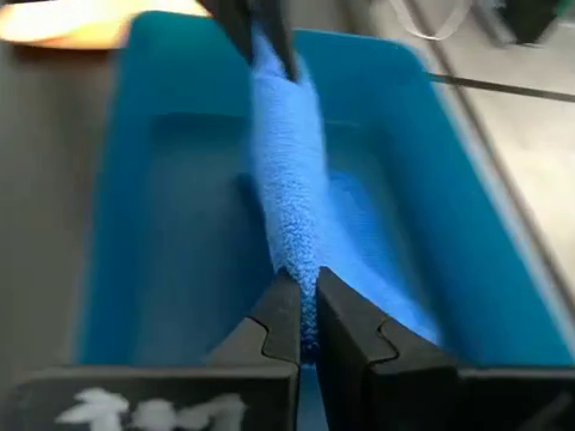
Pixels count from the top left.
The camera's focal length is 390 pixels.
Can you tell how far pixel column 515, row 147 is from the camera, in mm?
Approx. 1807 millimetres
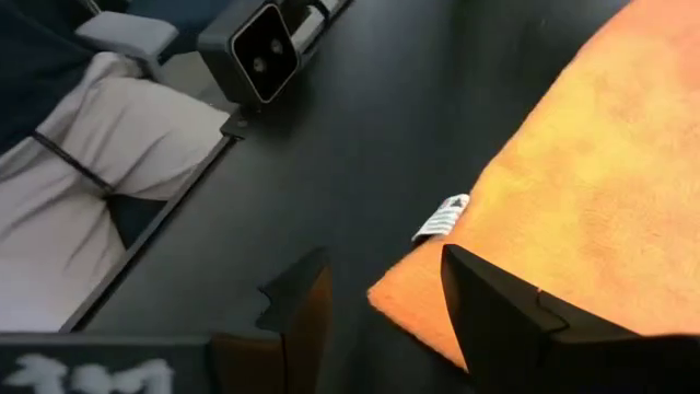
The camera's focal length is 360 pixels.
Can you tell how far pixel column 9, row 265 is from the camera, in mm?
Approx. 499 millimetres
